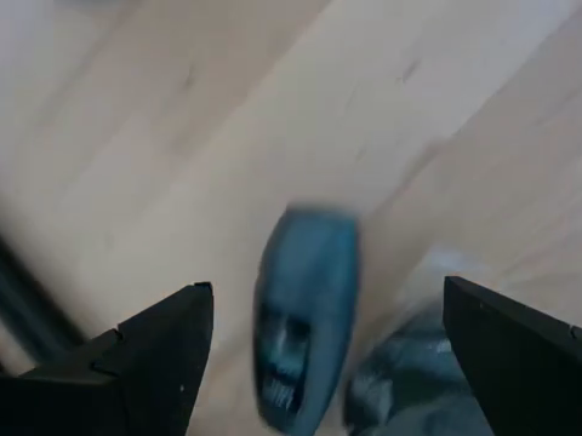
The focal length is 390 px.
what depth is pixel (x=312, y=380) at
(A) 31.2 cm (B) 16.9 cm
(B) 16.9 cm
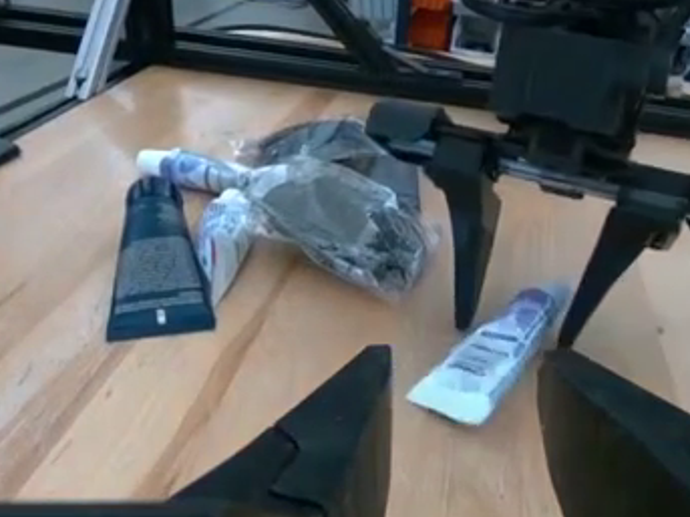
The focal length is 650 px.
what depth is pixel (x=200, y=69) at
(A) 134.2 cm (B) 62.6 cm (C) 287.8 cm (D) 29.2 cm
(B) 62.6 cm
